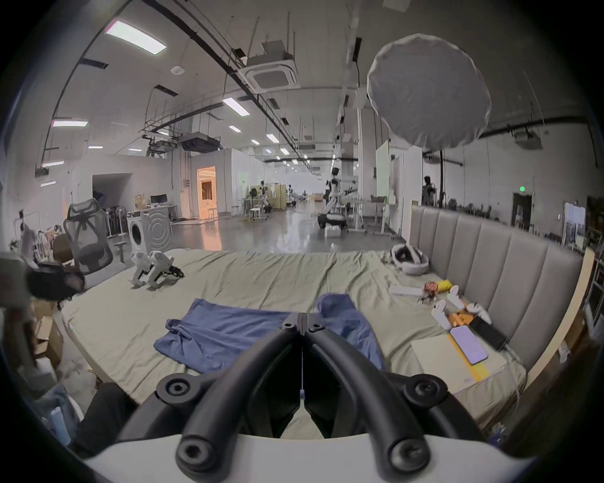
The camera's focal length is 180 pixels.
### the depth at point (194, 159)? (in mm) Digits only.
6640

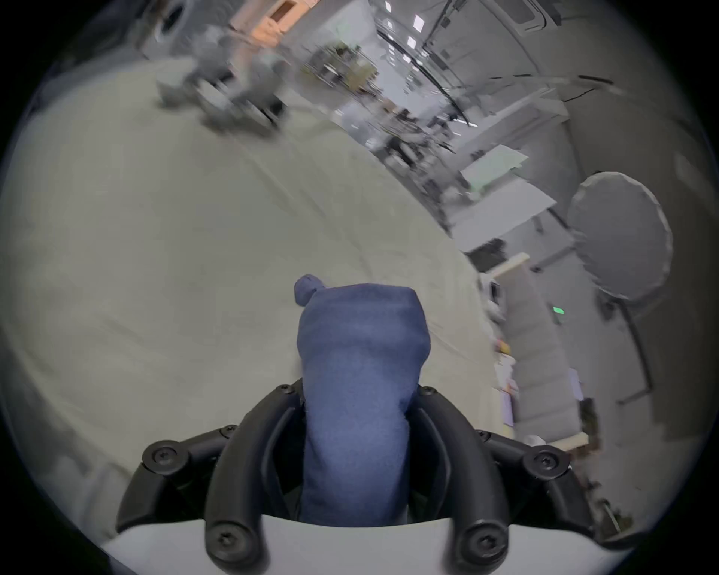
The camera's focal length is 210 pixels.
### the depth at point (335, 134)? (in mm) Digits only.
697

